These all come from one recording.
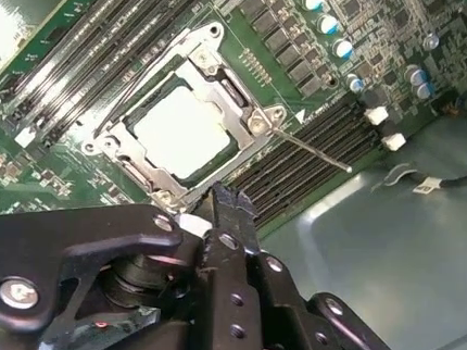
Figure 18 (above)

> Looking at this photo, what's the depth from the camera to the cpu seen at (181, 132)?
Approx. 23.7 cm.
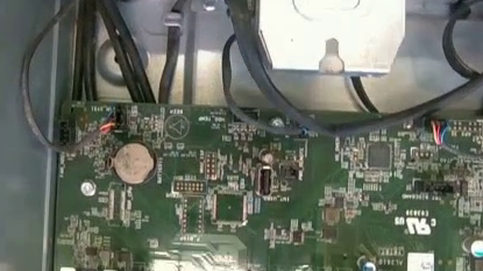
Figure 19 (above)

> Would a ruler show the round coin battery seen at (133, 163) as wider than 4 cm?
No.
